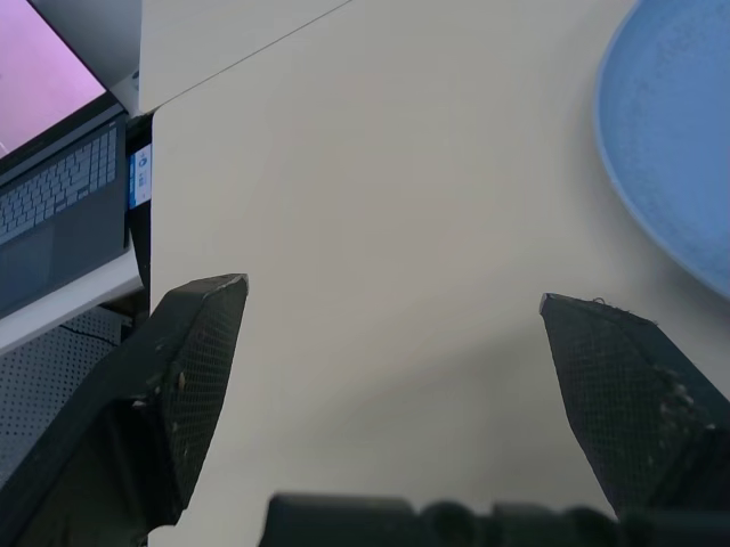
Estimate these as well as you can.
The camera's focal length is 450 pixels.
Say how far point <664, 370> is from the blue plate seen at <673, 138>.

156 mm.

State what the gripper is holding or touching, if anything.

The gripper is open and isn't holding anything.

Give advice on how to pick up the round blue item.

Grip it gently by the rim and keep it level as you lift it.

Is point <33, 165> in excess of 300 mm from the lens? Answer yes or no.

Yes.

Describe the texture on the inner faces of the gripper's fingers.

A fine grid-like texture

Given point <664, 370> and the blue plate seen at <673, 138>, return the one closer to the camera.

Point <664, 370>.

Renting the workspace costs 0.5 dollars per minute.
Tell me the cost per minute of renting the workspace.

0.5 dollars

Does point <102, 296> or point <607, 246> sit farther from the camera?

Point <102, 296>.

